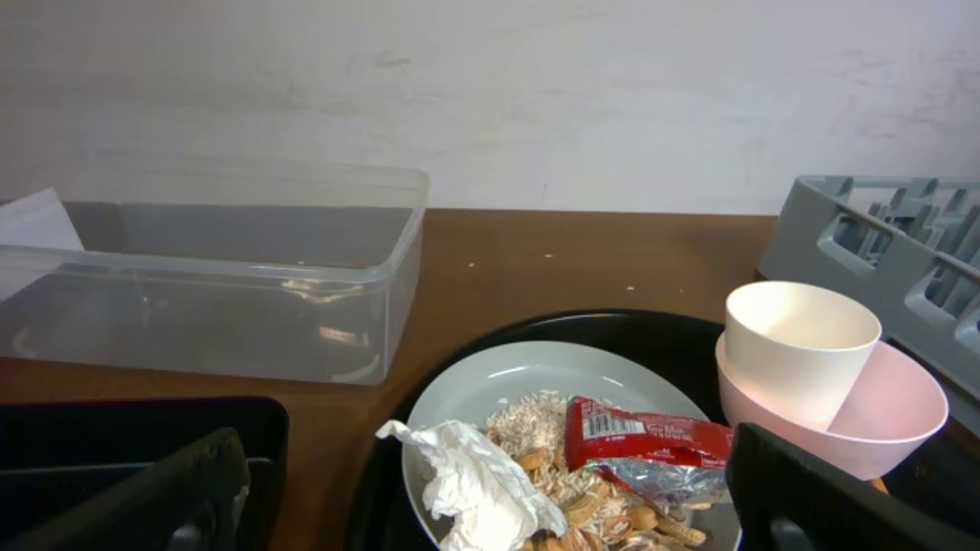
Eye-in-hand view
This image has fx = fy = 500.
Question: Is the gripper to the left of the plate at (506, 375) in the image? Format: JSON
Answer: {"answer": true}

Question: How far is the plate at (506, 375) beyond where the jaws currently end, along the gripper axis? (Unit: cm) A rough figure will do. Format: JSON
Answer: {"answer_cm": 21}

